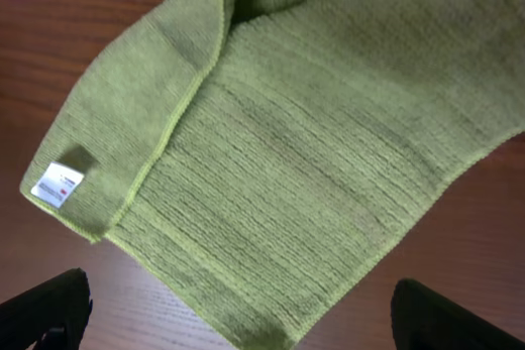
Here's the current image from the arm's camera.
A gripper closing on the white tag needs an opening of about 2 cm.
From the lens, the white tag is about 22 cm away.
